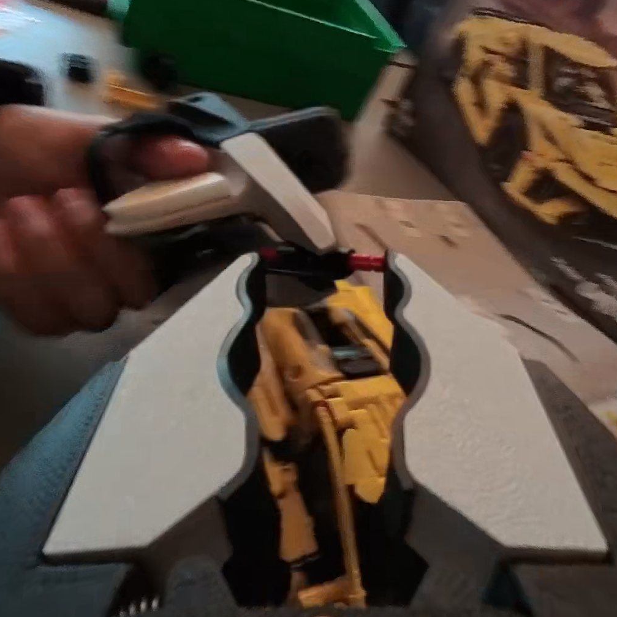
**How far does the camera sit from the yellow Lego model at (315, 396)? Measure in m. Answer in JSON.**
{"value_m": 0.218}

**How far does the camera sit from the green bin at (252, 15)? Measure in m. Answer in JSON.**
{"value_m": 0.491}

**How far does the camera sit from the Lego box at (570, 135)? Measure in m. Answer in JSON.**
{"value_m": 0.451}

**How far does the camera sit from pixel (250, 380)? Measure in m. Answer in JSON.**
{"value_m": 0.108}

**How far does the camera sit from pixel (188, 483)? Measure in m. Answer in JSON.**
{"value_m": 0.072}

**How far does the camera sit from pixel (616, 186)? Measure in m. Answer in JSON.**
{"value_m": 0.426}

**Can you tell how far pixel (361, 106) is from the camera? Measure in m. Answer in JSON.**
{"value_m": 0.601}

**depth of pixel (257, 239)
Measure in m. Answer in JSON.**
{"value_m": 0.199}

